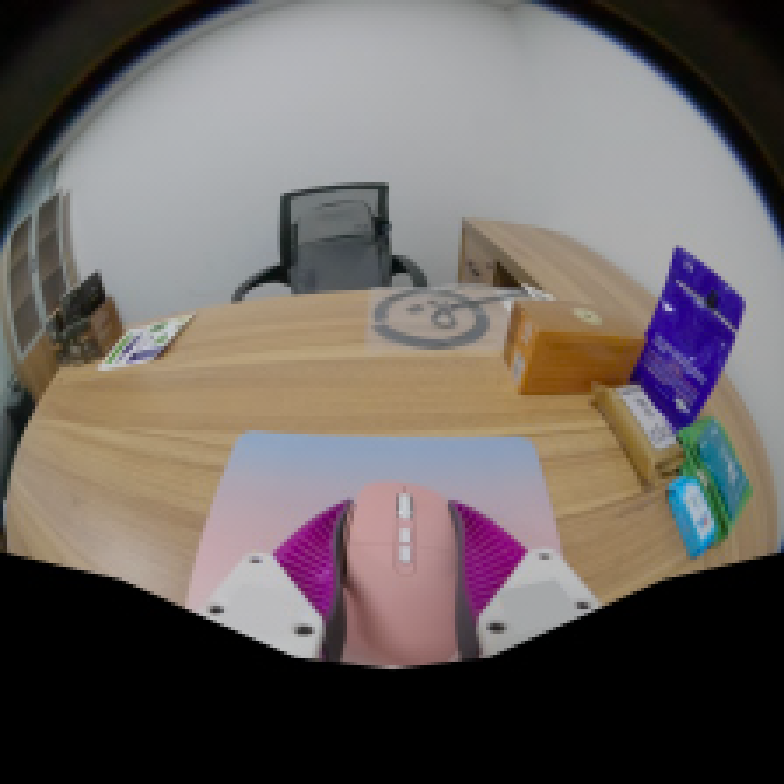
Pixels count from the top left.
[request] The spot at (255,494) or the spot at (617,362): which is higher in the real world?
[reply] spot at (617,362)
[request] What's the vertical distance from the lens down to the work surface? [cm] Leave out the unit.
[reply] 20.0
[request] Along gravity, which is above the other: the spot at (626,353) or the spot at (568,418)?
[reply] spot at (626,353)
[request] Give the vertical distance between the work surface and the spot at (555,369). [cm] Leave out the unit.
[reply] 3.3
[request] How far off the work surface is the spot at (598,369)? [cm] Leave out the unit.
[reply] 3.4
